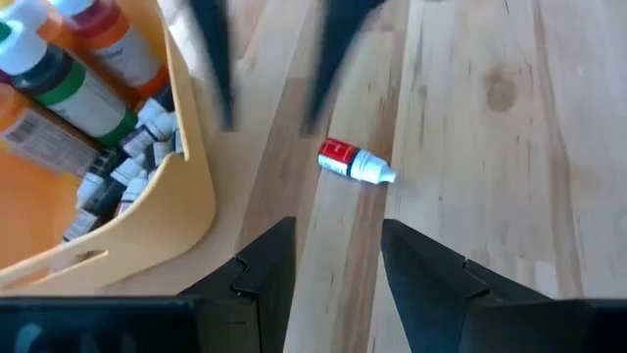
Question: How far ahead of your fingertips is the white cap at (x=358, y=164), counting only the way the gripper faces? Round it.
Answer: Roughly 9 cm.

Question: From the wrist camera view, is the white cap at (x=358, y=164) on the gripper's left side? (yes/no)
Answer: No.

